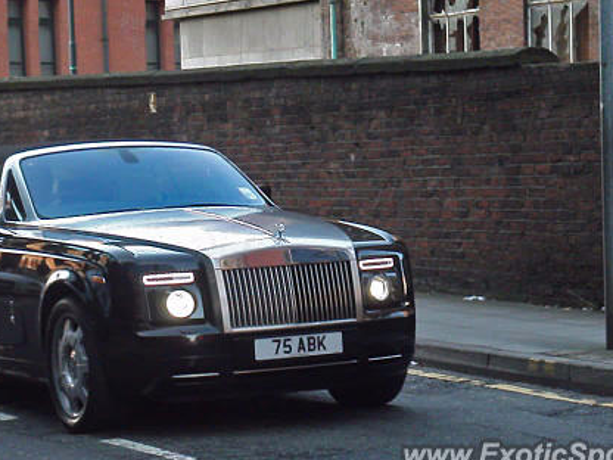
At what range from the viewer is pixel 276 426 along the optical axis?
8.54 m

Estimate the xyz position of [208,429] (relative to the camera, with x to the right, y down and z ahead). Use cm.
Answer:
(-52, 106, 849)

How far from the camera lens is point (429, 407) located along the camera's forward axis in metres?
9.30

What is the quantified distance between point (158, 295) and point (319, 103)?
28.8ft

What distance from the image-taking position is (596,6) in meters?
25.3

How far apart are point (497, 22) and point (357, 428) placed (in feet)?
63.3

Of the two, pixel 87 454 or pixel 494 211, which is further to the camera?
pixel 494 211

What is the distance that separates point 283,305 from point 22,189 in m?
2.12

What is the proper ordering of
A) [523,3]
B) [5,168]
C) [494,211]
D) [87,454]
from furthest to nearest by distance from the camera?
[523,3] → [494,211] → [5,168] → [87,454]

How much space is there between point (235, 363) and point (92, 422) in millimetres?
853

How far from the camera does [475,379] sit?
10.6 meters

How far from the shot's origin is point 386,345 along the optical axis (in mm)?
8561

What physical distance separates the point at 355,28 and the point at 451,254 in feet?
50.0

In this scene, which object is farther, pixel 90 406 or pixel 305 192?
pixel 305 192

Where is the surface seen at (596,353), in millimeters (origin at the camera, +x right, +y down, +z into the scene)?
(1975, 839, 10925)

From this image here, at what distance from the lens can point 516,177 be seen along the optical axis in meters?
14.5

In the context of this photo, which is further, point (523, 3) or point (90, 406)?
point (523, 3)

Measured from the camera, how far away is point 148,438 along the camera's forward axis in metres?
8.22

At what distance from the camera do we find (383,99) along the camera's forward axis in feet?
52.0

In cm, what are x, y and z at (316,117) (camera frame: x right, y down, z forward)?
(10, -118, 1669)

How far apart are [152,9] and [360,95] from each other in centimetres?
5427

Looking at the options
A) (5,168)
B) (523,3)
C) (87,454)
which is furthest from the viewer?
(523,3)

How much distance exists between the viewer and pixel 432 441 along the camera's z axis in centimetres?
806
